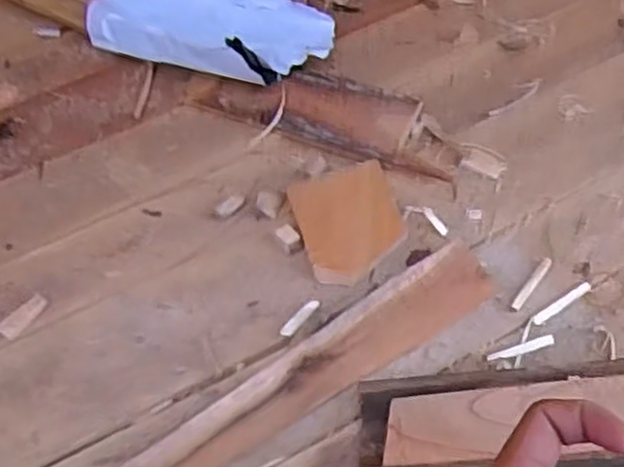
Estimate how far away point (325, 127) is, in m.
0.745
